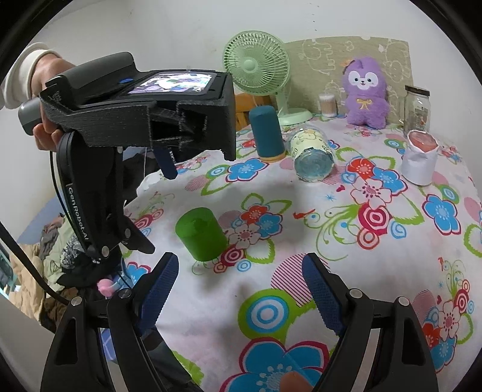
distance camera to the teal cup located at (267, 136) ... 33.1 centimetres
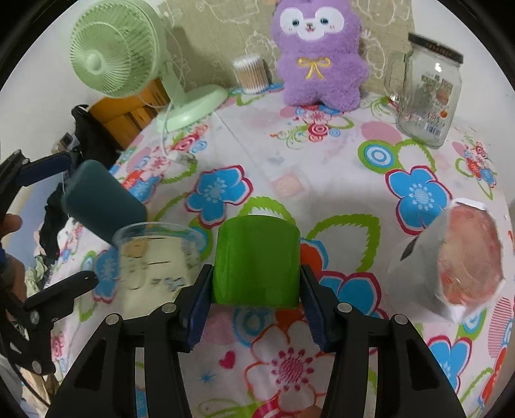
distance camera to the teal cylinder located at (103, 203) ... 14.3 centimetres
